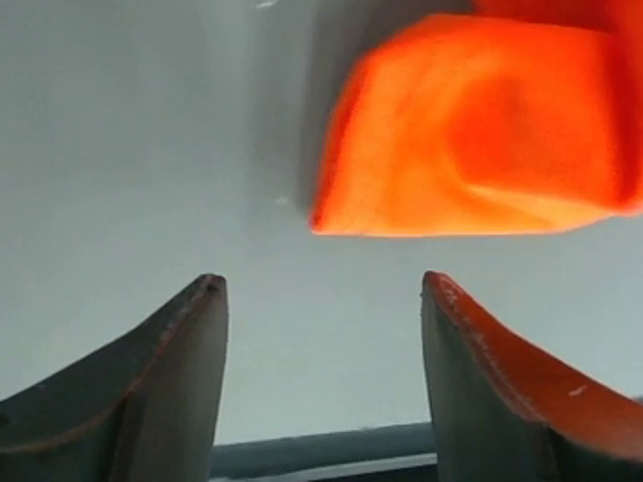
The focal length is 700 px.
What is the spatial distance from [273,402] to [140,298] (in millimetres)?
60

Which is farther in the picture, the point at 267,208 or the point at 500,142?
the point at 267,208

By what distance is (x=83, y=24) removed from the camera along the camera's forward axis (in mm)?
151

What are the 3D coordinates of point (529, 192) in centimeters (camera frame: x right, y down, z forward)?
(4.7, -1.1, 16.0)

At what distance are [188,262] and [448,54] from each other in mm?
89

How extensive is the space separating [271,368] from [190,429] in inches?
4.33

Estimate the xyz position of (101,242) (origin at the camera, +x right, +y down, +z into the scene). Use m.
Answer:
(-0.058, 0.000, 0.183)

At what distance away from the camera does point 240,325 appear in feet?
0.68

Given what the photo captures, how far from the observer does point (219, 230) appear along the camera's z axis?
187mm

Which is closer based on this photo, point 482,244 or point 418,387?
point 482,244

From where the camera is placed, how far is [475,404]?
0.306ft

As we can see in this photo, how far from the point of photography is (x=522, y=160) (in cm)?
15.6

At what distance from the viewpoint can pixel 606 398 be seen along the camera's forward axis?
0.269ft

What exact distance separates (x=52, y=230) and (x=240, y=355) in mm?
68

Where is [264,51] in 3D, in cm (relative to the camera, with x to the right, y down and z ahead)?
(-1.3, -4.5, 16.2)

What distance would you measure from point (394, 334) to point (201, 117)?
9.5 cm

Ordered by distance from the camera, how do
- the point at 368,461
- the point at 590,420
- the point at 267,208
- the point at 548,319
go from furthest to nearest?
1. the point at 368,461
2. the point at 548,319
3. the point at 267,208
4. the point at 590,420

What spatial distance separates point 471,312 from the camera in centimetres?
11.7

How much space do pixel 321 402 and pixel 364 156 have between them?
9.7 centimetres

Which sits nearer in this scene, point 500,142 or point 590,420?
point 590,420

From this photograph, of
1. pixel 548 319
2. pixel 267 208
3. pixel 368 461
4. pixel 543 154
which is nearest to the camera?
pixel 543 154

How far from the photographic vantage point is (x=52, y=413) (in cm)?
7.7

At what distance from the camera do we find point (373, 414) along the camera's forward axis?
0.791ft
